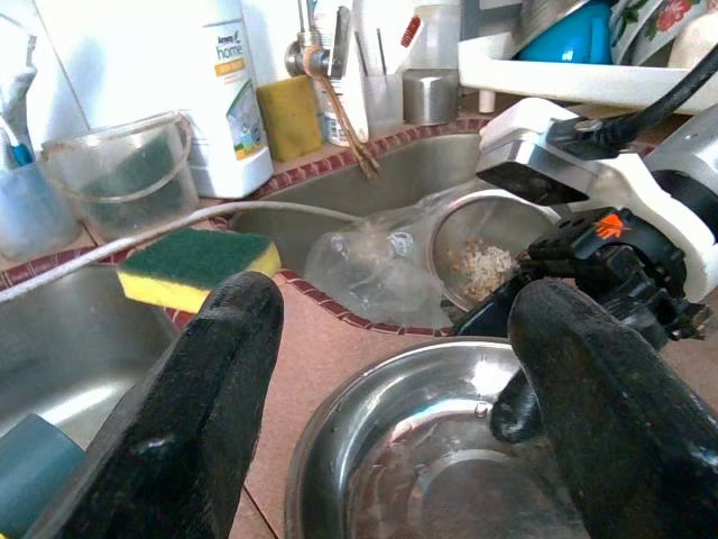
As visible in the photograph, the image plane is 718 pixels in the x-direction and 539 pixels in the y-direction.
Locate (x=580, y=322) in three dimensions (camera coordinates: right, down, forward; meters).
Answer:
(0.038, 0.010, 0.078)

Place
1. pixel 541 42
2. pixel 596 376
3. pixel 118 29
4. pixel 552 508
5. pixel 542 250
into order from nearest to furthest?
pixel 596 376 → pixel 552 508 → pixel 542 250 → pixel 118 29 → pixel 541 42

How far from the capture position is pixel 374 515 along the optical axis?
172mm

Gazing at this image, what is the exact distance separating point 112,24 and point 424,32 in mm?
376

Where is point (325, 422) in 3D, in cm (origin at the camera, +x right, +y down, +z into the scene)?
(-1.5, 6.4, 18.4)

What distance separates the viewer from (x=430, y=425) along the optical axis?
7.88 inches

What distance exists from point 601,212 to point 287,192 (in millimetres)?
375

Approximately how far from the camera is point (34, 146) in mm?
423

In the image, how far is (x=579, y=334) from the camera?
7.6cm

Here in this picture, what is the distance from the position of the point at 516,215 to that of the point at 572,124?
0.388 m

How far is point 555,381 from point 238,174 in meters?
0.417

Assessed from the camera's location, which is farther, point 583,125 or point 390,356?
point 390,356

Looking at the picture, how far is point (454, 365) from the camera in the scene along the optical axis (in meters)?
0.210

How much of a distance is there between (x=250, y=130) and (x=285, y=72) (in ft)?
0.454

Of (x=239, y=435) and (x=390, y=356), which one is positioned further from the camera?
(x=390, y=356)

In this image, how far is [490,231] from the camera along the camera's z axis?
57.4 cm

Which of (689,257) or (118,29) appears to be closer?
(689,257)

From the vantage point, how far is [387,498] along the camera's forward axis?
178 mm

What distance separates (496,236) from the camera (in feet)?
1.883

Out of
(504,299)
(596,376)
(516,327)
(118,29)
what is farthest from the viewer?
(118,29)

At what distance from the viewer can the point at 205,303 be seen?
86 mm

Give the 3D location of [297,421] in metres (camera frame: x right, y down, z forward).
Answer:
(-0.031, 0.075, 0.218)

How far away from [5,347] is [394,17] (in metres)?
0.592
